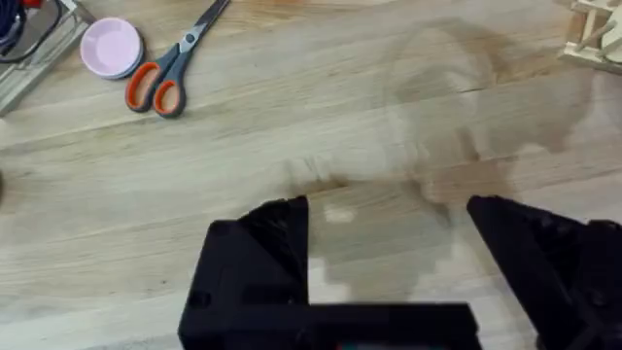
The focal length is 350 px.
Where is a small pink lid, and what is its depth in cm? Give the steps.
Position in the image: (110, 46)
Edges: (80, 48), (144, 48)
Apparent size = 144 − 80 = 64 px
Actual size ≈ 8.4 cm
Depth = focal length × actual size / apparent size = 350 × 8.4 / 64 = 45.9 cm
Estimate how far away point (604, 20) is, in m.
0.438
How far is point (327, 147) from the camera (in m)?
0.448
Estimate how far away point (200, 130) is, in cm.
46.0
